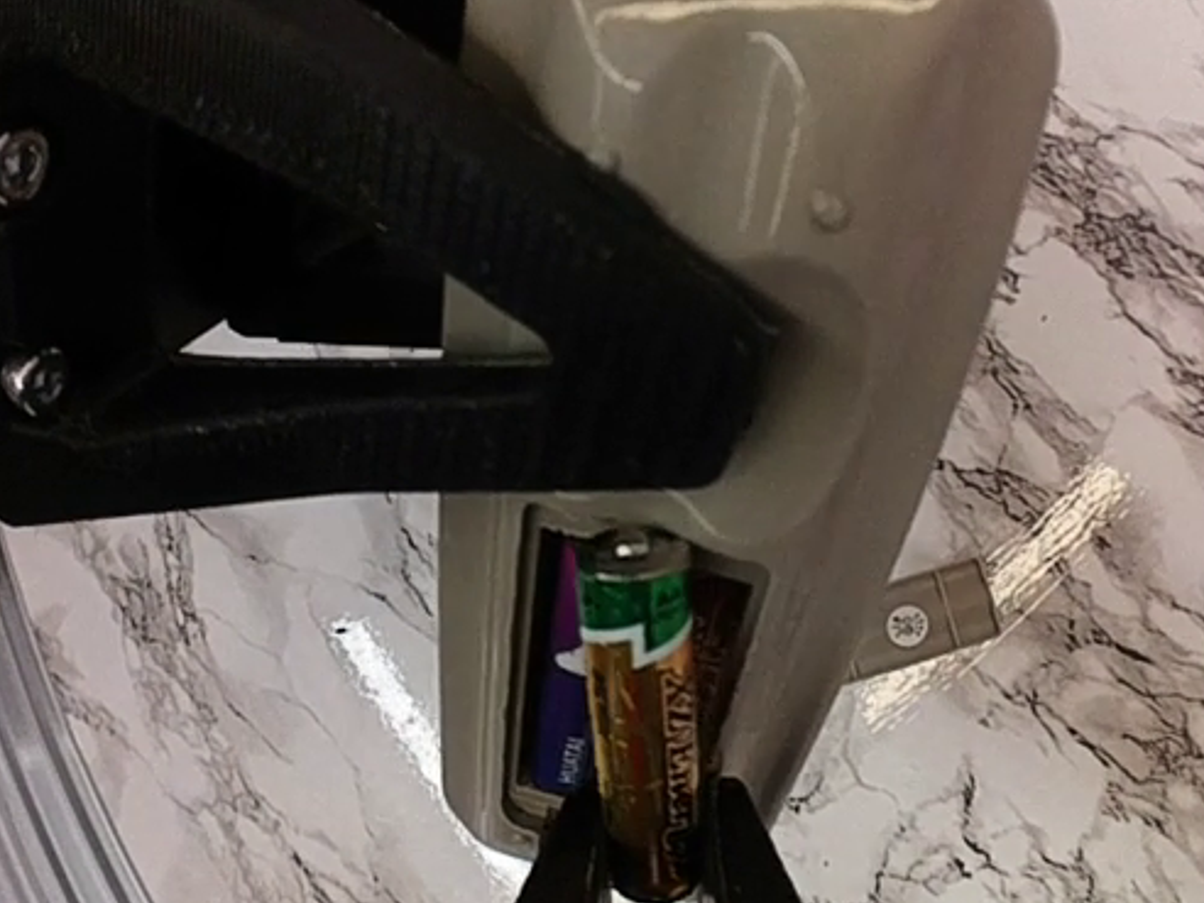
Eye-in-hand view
open gripper how much for the gold-brown battery @ <649, 745>? Answer: approximately 1.1 cm
In this image, which is closer: the gold-brown battery @ <649, 745> or the grey-beige remote control @ <850, 182>? Answer: the grey-beige remote control
What's the distance between the gold-brown battery @ <649, 745> and the grey-beige remote control @ <850, 182>? Answer: approximately 5.7 cm
Quick one: depth of the purple-labelled battery @ <551, 708>? Answer: approximately 9.4 cm
